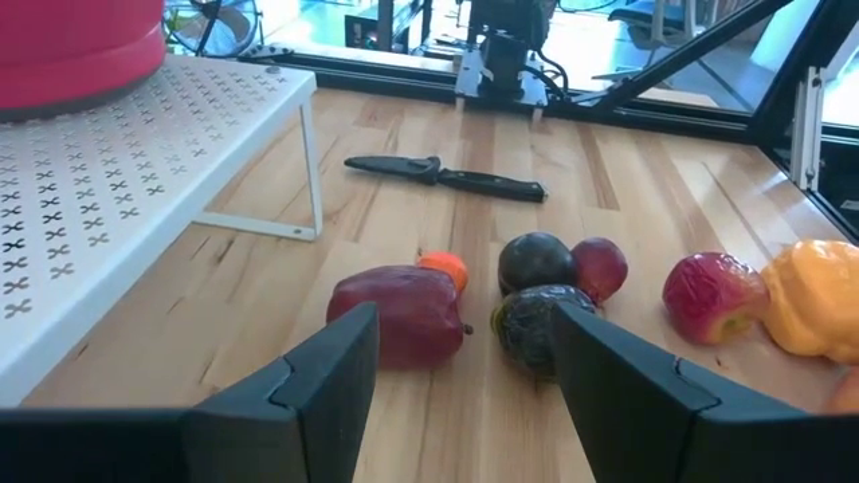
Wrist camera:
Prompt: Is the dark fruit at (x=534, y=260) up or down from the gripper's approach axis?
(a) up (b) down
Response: (b) down

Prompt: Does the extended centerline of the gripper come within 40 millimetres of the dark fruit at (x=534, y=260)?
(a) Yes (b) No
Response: (b) No

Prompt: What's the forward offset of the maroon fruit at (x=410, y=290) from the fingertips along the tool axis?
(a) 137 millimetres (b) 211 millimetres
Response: (a) 137 millimetres

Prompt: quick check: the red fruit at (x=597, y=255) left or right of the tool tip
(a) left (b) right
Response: (b) right

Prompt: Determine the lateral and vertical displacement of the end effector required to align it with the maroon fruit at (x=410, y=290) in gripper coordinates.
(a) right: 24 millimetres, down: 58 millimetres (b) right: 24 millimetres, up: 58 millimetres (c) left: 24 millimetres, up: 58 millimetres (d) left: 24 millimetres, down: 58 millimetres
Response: (d) left: 24 millimetres, down: 58 millimetres

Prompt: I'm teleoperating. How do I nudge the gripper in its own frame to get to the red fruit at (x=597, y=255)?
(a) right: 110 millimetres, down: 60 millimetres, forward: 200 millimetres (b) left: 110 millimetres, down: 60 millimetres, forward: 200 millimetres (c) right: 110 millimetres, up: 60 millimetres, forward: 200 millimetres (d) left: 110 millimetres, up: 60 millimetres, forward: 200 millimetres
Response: (a) right: 110 millimetres, down: 60 millimetres, forward: 200 millimetres

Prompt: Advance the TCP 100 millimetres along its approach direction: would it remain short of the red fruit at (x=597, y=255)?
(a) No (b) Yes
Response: (b) Yes

